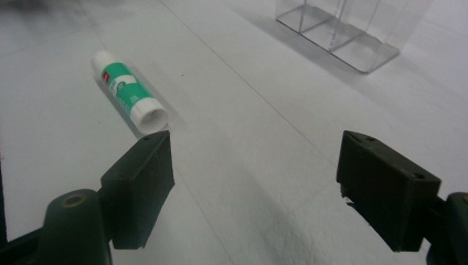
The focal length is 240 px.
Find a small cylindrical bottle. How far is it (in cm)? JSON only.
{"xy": [145, 110], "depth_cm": 17.3}
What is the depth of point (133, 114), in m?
0.18
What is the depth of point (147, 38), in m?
0.27
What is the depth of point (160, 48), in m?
0.26
